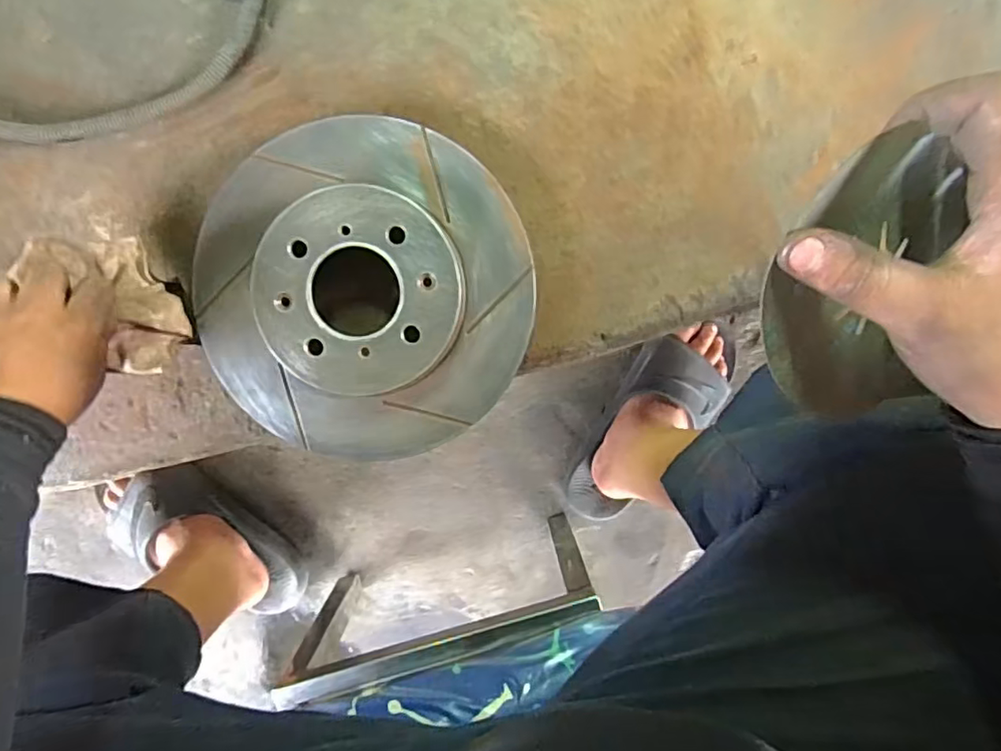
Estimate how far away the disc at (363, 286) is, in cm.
43.6
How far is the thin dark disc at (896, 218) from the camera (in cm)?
22.7
